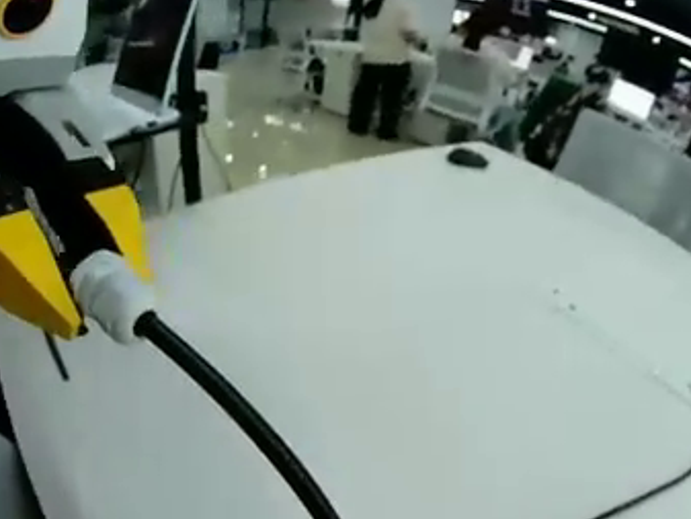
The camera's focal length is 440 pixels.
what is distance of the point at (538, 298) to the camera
about 0.527m

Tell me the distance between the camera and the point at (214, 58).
about 4.886m

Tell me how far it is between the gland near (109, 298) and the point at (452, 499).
about 0.280m

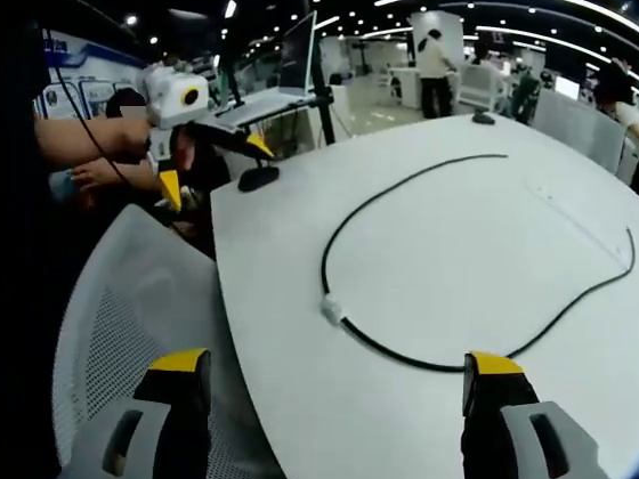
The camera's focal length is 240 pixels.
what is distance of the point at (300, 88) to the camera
about 0.550m

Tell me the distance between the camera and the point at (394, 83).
about 3.575m

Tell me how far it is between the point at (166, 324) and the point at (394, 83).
about 4.697m

